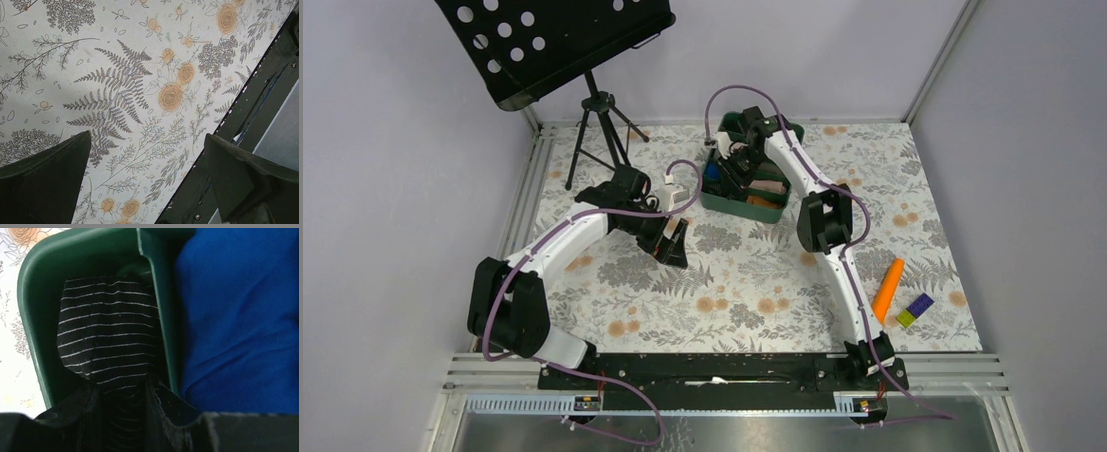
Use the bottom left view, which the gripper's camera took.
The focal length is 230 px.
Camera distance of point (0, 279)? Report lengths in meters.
0.217 meters
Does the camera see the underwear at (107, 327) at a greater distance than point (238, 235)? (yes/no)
yes
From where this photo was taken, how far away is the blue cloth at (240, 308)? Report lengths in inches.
3.7 inches
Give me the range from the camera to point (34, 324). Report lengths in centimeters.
10.7 centimeters
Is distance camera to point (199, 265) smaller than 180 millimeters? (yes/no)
yes
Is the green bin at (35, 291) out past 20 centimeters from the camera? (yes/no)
no
